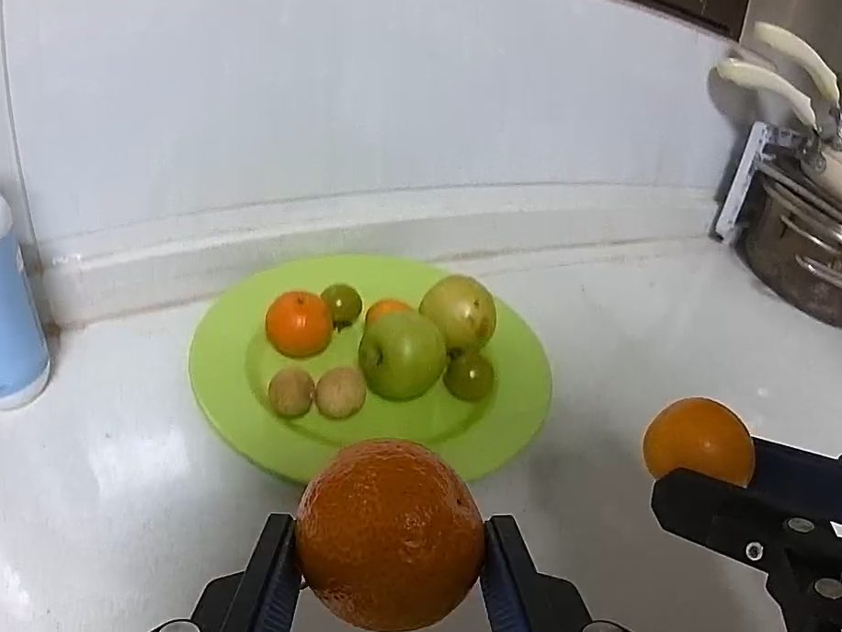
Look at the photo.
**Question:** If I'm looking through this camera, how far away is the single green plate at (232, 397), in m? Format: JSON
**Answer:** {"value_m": 0.306}

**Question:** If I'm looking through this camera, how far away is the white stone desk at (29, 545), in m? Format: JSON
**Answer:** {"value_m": 0.235}

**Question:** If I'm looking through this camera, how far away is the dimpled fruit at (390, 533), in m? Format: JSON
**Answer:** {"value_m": 0.098}

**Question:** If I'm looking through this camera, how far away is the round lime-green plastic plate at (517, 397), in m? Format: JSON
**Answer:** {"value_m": 0.331}

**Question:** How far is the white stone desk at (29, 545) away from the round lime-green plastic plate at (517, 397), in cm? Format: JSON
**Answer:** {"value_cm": 28.3}

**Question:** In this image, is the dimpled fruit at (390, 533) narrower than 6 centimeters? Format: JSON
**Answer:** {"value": true}

